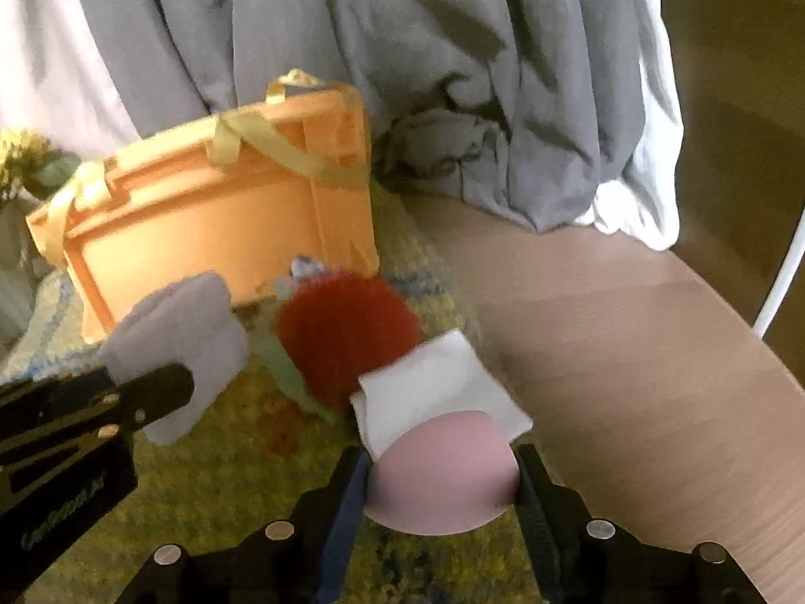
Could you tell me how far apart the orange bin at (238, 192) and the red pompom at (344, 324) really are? My estimate is 14.2 centimeters.
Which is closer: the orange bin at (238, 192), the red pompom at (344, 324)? The red pompom, it seems.
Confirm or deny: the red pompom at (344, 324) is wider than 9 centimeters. No.
